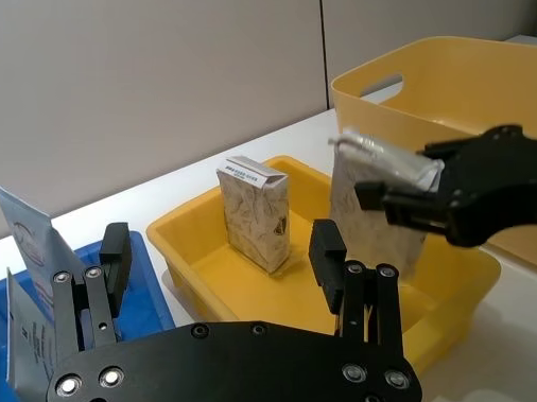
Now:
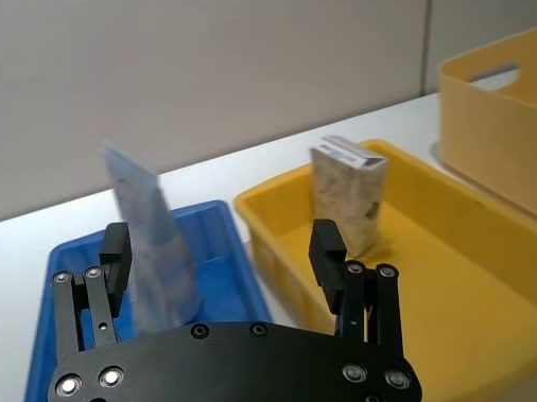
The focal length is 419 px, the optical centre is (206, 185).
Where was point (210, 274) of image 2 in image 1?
[130, 308]
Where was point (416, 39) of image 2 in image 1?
[315, 58]
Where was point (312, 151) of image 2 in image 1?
[219, 173]
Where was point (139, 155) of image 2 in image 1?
[52, 191]
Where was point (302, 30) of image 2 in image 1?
[206, 55]
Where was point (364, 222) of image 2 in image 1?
[275, 238]
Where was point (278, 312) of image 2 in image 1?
hidden
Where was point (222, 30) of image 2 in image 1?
[126, 59]
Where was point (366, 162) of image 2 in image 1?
[267, 181]
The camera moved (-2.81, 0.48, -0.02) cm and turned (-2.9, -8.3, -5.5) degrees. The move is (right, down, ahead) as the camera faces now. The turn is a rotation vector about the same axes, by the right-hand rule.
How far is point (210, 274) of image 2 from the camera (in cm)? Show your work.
Same point in image 1: (130, 308)
Lens distortion: small
Corrected for the turn = (130, 308) rotated by (2.9, 8.3, 5.5) degrees = (182, 279)
Parallax in x = 182 − 210 = -28 px
Pixels from centre = 182 − 206 = -24 px
Depth = (focal length × move right − pixels from centre × move ahead) / parallax = (419 × (-2.81) − (-24) × (-0.02)) / (-28) = (-1177.39 − 0.48) / (-28) = -1177.87 / (-28) = 42.1 cm
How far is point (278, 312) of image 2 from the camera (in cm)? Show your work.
Same point in image 1: hidden, so can't triangulate
Depth by eye ≈ 37.0 cm
